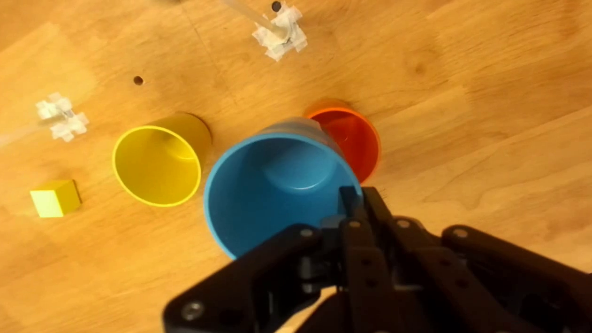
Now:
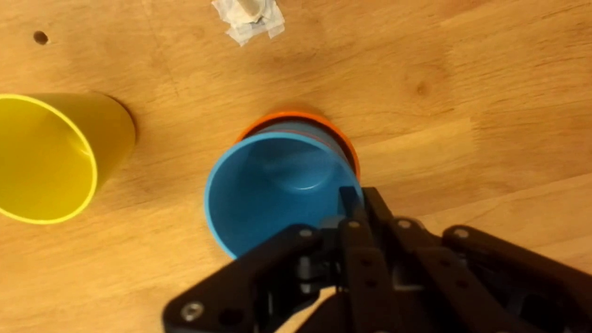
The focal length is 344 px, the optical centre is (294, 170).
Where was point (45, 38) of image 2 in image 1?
[141, 80]
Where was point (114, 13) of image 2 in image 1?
[185, 54]
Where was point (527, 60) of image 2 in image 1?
[502, 32]
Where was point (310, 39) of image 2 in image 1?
[327, 47]
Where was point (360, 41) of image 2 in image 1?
[365, 41]
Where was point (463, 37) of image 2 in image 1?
[446, 24]
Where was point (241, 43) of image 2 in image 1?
[277, 59]
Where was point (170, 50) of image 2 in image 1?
[227, 73]
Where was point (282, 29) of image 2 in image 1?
[305, 44]
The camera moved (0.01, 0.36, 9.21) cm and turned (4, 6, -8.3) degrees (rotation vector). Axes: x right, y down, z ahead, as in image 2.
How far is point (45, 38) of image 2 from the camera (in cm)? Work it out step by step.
In image 1: (141, 80)
Lens distortion: small
Corrected for the turn = (141, 80) rotated by (-4, -6, 8.3) degrees = (113, 77)
Parallax in x = 113 − 45 = 68 px
Pixels from centre = 113 − 294 = -181 px
Depth = (focal length × move right − pixels from centre × move ahead) ÷ parallax = (344 × 0.01 − (-181) × 9.21) ÷ 68 = (3.44 − (-1667.01)) ÷ 68 = 1670.45 ÷ 68 = 24.6 cm
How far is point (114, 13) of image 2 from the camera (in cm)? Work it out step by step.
In image 1: (185, 54)
Lens distortion: small
Corrected for the turn = (185, 54) rotated by (-4, -6, 8.3) degrees = (164, 59)
Parallax in x = 164 − 114 = 50 px
Pixels from centre = 164 − 294 = -130 px
Depth = (focal length × move right − pixels from centre × move ahead) ÷ parallax = (344 × 0.01 − (-130) × 9.21) ÷ 50 = (3.44 − (-1197.3)) ÷ 50 = 1200.74 ÷ 50 = 24.0 cm
